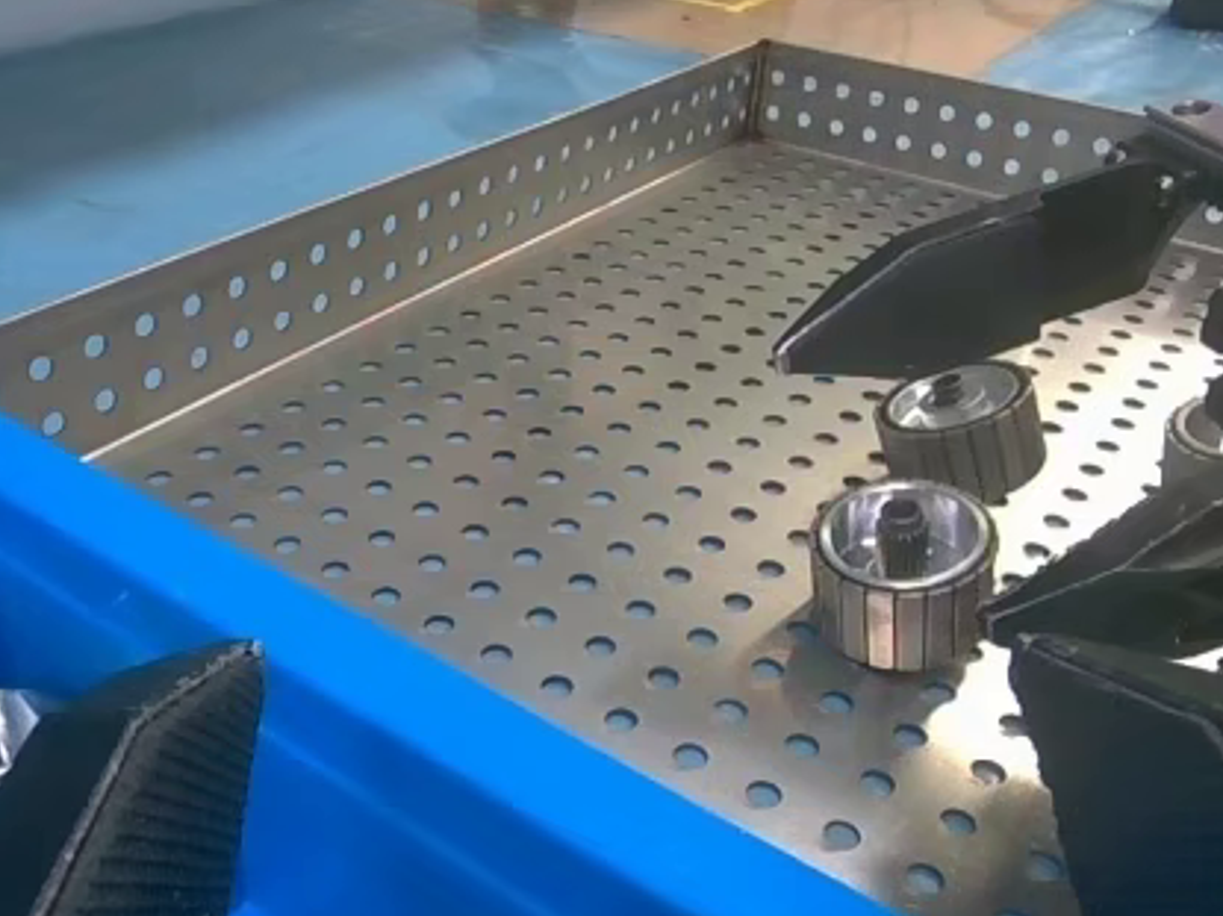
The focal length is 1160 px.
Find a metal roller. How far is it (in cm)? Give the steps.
Pixel: (903, 549)
Edges: (903, 481), (903, 670)
Size in the image = 670 - 481 = 189 px
Actual size ≈ 3.9 cm
Depth = focal length · actual size / size in the image = 1160 · 3.9 / 189 = 23.9 cm
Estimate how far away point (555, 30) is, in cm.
64.5
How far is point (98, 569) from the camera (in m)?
0.160
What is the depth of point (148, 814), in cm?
7.5
